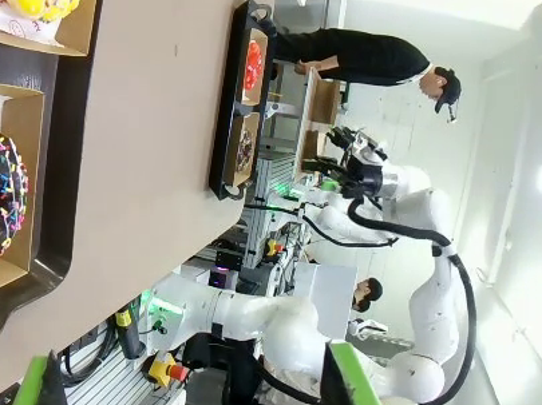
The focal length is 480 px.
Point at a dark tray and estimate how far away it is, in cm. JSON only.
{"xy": [245, 19], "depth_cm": 85.3}
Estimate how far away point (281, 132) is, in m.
3.040
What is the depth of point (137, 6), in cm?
52.7
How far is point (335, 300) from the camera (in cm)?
288.2
